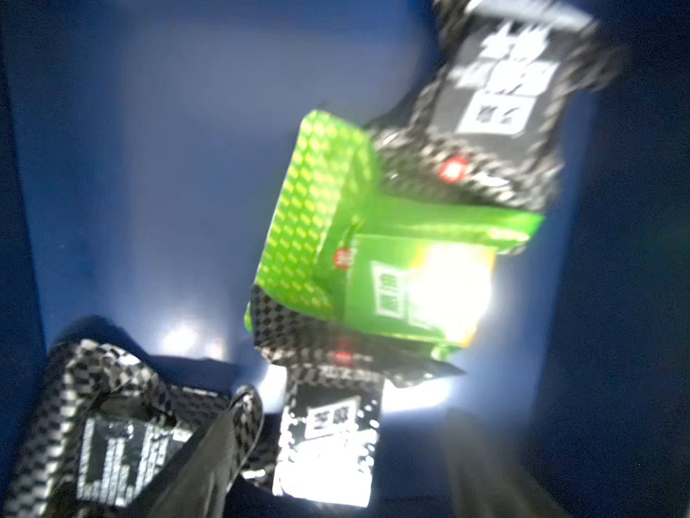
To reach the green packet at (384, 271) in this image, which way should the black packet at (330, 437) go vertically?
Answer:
up
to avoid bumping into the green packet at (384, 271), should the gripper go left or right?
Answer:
left
